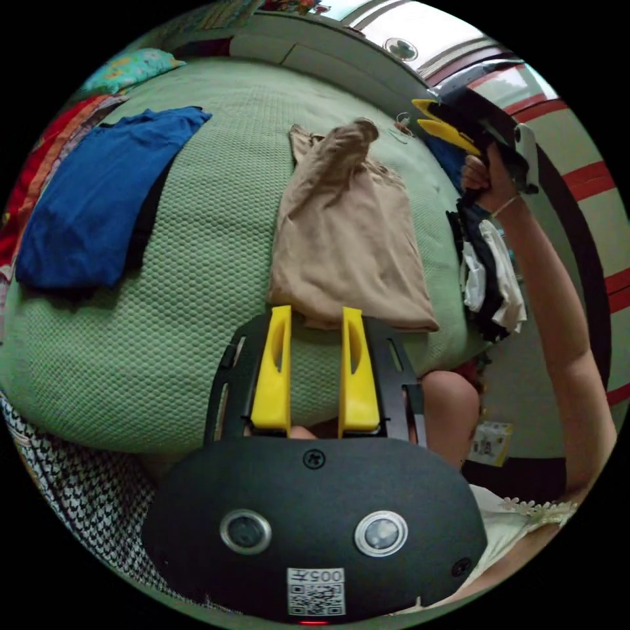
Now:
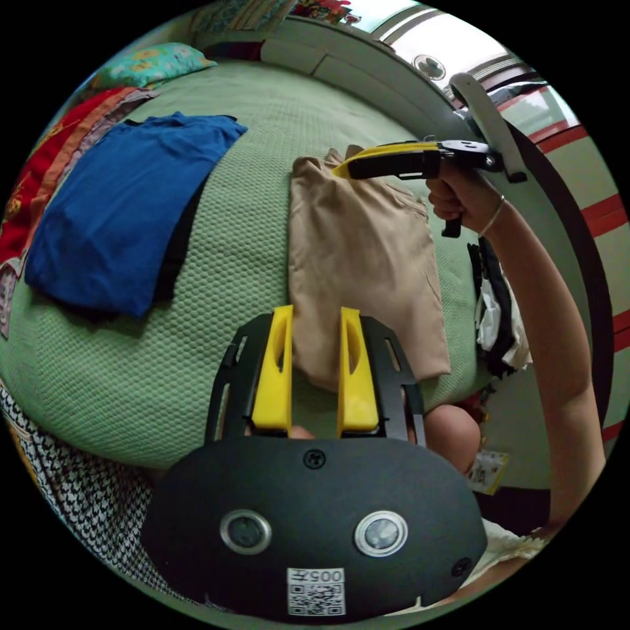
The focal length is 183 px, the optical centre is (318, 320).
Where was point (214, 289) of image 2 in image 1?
[180, 253]
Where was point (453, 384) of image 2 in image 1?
[443, 346]
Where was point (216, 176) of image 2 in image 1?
[182, 157]
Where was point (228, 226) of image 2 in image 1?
[192, 197]
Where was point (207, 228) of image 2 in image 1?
[172, 200]
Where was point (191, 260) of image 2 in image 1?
[159, 231]
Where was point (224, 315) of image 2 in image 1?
[189, 277]
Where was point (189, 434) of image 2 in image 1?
[161, 404]
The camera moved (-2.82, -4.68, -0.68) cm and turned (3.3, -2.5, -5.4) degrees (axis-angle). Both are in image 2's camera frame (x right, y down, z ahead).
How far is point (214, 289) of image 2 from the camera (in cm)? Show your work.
In image 1: (180, 253)
Lens distortion: too large to triangulate
Depth by eye ≈ 19.0 cm
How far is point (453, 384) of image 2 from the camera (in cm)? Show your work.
In image 1: (443, 346)
Lens distortion: too large to triangulate
Depth by eye ≈ 37.2 cm
